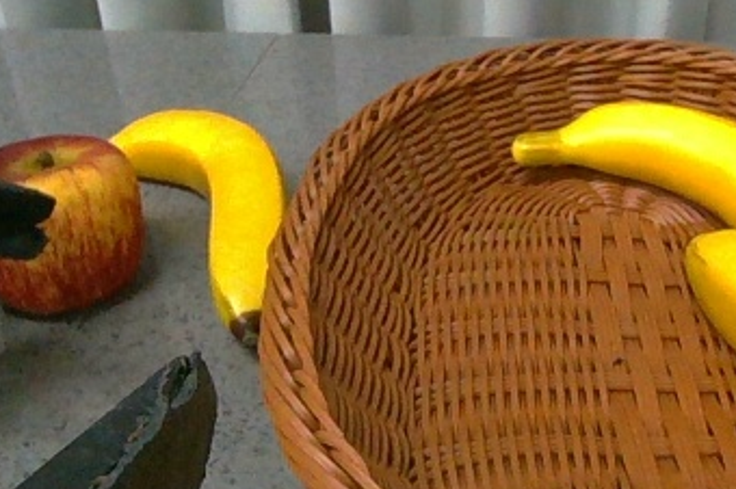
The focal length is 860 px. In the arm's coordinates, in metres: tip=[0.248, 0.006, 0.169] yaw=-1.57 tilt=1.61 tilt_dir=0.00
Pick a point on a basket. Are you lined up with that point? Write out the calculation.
Basket: pixel (423, 193)
Where the gripper would land if it went straight down: below the image
Gap right in the image: about -0.030 m
Gap up in the image: about 0.262 m
Image right, in the arm's axes = (cos(yaw), sin(yaw)) = (cos(-1.57), sin(-1.57)) = (0.001, -1.000)
Image up, in the arm's axes = (-sin(yaw), cos(yaw)) = (1.000, 0.001)
Move = gap right * image right + gap up * image up = -0.030 * (0.001, -1.000) + 0.262 * (1.000, 0.001) = (0.262, 0.030) m
New position = tip + move = (0.248, 0.006) + (0.262, 0.030) = (0.510, 0.036) m
Distance to move = sqrt(0.262^2 + 0.030^2) = 0.264 m
Lined up (within 0.02 m)? 0.264 >= 0.02, so no
